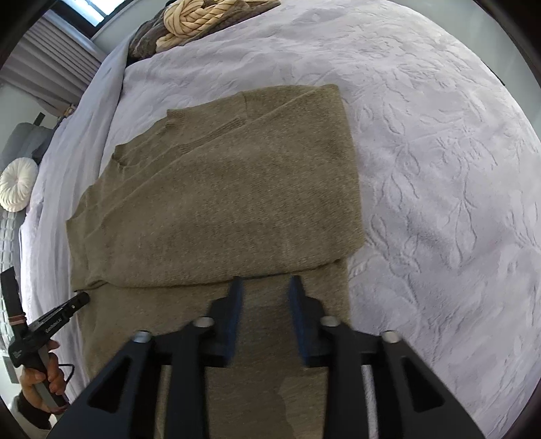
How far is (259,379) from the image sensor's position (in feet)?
0.400

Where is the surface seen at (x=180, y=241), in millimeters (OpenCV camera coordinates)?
(-77, 10, 176)

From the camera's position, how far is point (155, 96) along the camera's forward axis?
0.841 ft

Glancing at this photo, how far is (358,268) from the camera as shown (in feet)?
0.419

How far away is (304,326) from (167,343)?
0.057 m

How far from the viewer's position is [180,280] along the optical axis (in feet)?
0.546

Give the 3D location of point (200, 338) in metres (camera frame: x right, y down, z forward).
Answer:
(-0.025, 0.041, 0.069)

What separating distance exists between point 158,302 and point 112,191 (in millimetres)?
189

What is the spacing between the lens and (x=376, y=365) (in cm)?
6.0

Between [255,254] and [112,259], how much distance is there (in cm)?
19.8

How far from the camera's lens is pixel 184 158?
198 mm

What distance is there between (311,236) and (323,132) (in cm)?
8.6

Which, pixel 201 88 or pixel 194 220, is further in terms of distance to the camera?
pixel 201 88

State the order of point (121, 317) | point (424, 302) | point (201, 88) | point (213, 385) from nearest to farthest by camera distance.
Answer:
point (424, 302) < point (213, 385) < point (121, 317) < point (201, 88)

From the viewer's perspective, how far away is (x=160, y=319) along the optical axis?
164 mm

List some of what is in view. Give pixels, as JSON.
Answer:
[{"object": "cream cable-knit garment", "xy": [192, 20]}]

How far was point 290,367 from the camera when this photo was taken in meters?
0.118

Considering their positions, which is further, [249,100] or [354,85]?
[249,100]
